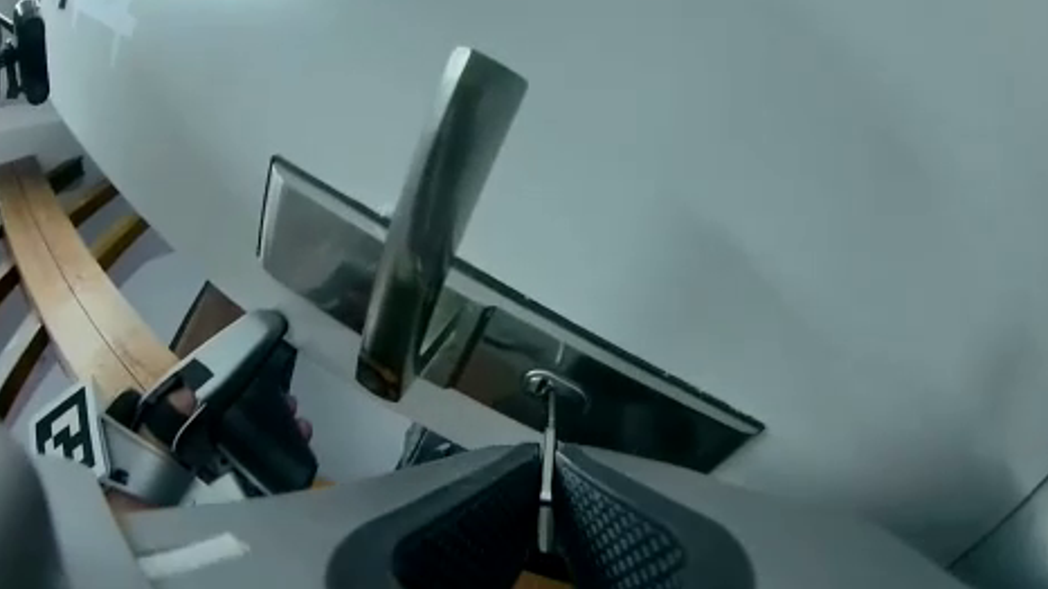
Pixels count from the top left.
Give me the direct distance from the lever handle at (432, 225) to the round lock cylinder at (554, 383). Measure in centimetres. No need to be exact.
Approx. 12 centimetres
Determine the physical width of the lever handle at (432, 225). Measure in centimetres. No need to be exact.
Approx. 2 centimetres
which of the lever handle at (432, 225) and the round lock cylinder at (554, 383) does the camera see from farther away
The round lock cylinder
